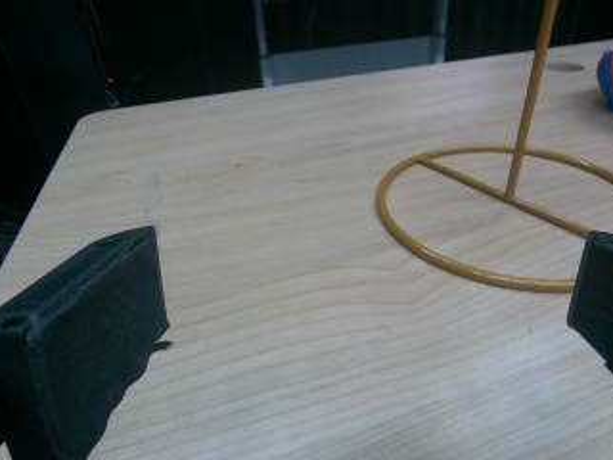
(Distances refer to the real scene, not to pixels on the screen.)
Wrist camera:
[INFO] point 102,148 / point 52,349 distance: 362 millimetres.
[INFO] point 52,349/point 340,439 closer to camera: Point 52,349.
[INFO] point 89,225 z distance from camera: 268 millimetres.
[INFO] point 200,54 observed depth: 1502 millimetres.
